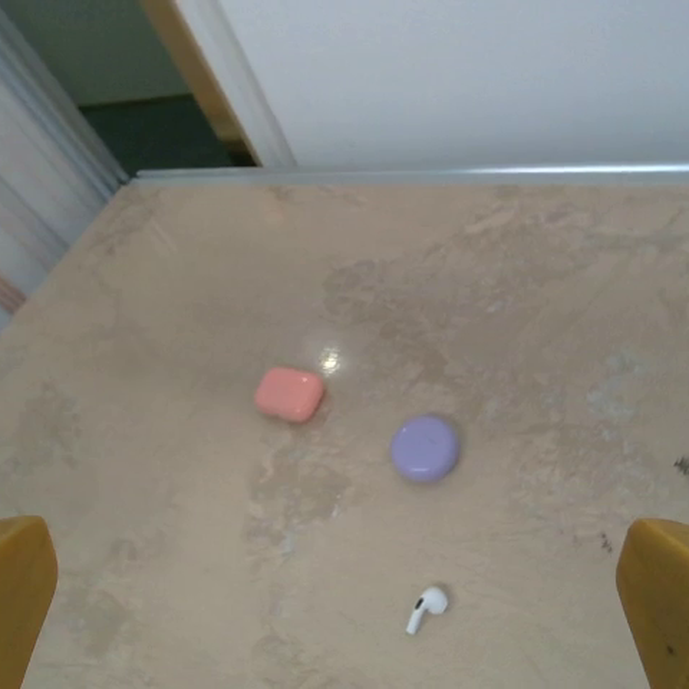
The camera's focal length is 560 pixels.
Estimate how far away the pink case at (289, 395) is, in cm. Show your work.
True size ~ 4.6 cm
Edges: (282, 418), (297, 369)
Size in pixels = sqrt((297 - 282)**2 + (418 - 369)**2) = 51 px
Depth = focal length * true size / size in pixels = 560 * 4.6 / 51 = 50.5 cm
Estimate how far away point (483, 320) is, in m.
0.48
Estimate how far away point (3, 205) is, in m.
0.79
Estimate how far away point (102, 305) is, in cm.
69.6
